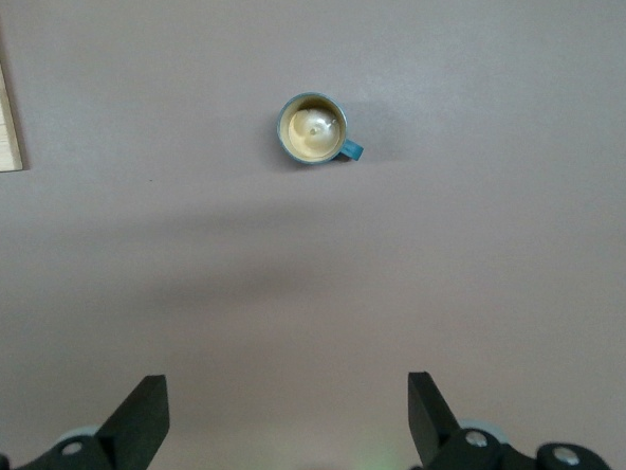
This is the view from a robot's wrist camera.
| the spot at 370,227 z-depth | 59.3 centimeters |
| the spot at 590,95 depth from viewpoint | 54.1 centimeters |
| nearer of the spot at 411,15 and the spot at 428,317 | the spot at 411,15 |
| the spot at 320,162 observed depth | 54.8 centimeters |
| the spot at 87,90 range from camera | 56.9 centimeters |
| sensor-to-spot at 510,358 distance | 62.7 centimeters |
